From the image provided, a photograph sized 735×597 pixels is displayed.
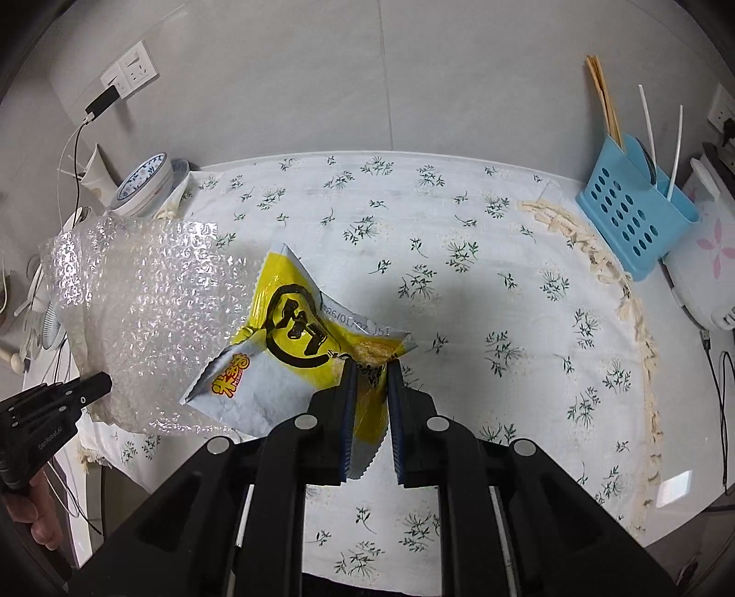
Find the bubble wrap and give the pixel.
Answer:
[138,322]

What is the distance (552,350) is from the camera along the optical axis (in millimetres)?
242

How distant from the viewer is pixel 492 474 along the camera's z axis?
6.2cm

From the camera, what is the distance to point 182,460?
0.727ft

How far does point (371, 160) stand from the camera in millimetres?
382

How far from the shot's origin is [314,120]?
14.28 inches

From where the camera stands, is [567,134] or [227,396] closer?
[227,396]

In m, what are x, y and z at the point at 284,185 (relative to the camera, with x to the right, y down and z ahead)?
(-0.135, -0.172, 0.388)

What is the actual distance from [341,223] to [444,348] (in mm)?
194

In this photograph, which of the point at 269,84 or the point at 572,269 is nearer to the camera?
the point at 572,269

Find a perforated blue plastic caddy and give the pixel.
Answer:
(630, 211)

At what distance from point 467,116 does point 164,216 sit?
0.501 meters

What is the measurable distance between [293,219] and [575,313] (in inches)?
14.28

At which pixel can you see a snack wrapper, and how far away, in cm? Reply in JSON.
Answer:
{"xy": [285, 349], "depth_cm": 11.2}

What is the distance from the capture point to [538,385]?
229mm

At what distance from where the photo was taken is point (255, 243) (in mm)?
342

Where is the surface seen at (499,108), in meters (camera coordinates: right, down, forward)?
(0.168, -0.257, 0.291)

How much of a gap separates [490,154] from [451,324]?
280 mm

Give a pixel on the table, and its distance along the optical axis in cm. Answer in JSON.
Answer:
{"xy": [460, 285], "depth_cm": 28.6}

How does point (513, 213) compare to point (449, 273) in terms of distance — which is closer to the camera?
point (449, 273)

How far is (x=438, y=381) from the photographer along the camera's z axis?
24.4 cm
